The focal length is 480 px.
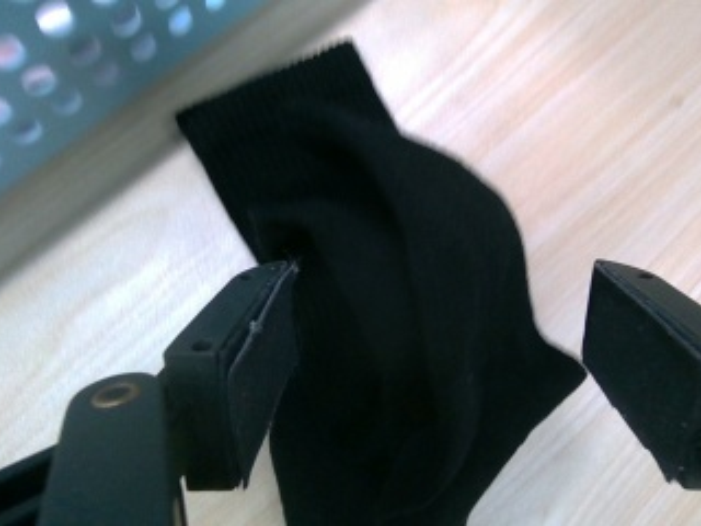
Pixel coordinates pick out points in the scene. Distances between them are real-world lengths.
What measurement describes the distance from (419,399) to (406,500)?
3.7 cm

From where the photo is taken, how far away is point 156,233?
0.590 feet

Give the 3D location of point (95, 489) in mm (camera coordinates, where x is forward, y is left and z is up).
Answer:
(54, 28, -25)

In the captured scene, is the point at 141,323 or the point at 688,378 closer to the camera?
the point at 688,378

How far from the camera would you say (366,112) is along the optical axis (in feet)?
0.621

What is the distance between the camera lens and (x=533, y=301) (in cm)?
18.9

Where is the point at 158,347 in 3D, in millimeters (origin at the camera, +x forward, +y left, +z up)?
(176, 68, -30)

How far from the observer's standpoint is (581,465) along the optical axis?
184 millimetres

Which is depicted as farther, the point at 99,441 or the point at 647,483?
the point at 647,483

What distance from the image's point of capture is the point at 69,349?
0.174m

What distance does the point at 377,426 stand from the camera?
0.177m

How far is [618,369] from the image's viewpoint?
85 mm

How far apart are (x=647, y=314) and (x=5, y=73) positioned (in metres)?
0.163

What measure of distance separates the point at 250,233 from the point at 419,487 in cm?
11.3

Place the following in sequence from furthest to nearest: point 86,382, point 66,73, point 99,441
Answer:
point 86,382
point 66,73
point 99,441

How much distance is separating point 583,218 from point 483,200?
47mm

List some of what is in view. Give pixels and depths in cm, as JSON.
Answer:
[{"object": "black sock", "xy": [391, 329], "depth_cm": 17.5}]

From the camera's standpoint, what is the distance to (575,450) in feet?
0.605
